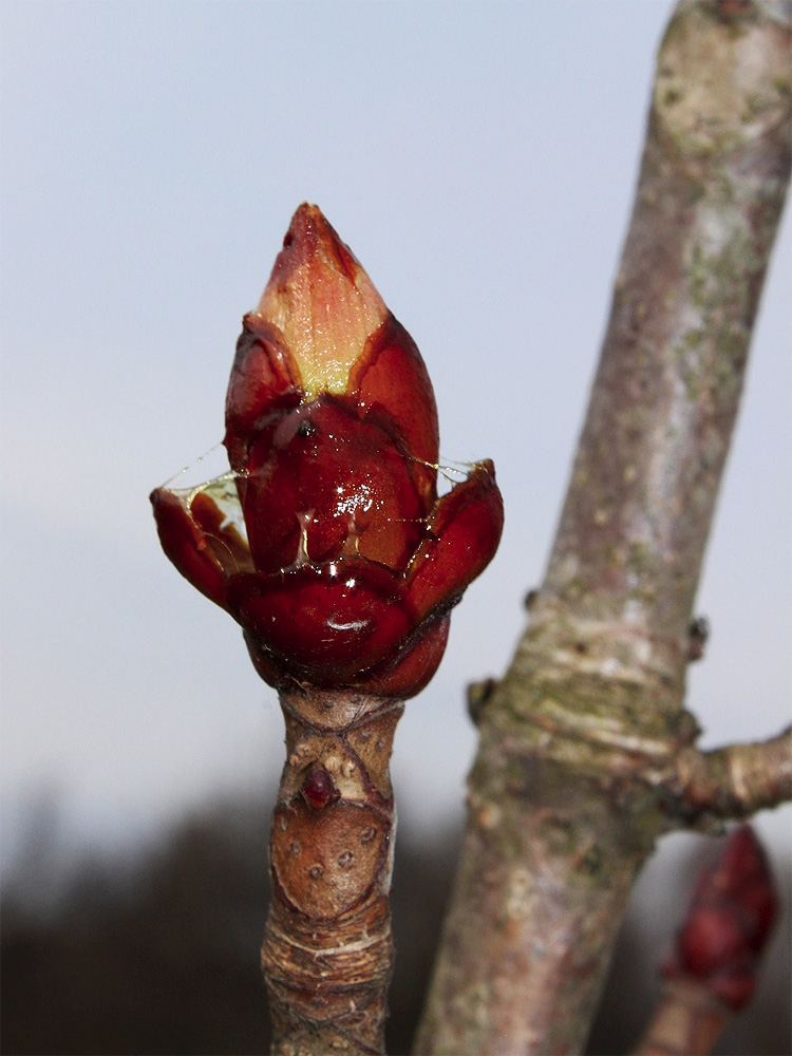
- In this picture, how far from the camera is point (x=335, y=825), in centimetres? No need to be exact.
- 13 cm.
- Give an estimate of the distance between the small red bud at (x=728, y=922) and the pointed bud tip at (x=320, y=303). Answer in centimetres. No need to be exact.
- 6 cm.
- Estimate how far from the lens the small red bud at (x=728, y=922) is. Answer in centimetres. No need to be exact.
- 14 cm.
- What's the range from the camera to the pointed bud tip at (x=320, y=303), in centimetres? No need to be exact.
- 12 cm.
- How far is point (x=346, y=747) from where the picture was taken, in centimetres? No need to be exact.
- 13 cm.
